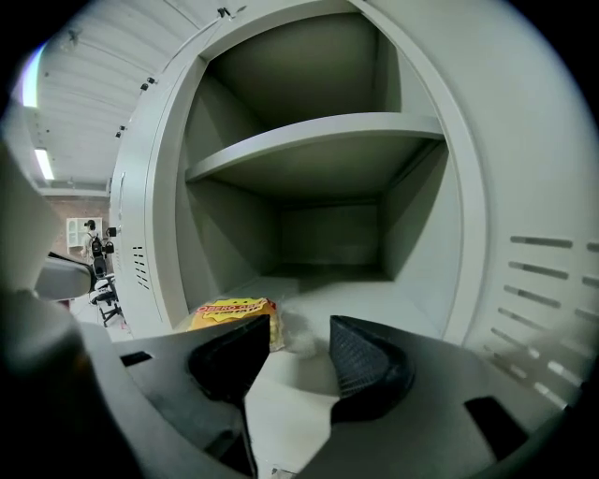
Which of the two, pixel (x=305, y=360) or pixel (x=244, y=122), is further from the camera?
pixel (x=244, y=122)
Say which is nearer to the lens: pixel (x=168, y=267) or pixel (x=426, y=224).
pixel (x=168, y=267)
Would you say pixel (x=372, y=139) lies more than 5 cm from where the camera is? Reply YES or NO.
YES
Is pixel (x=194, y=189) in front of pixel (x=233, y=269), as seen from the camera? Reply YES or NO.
YES
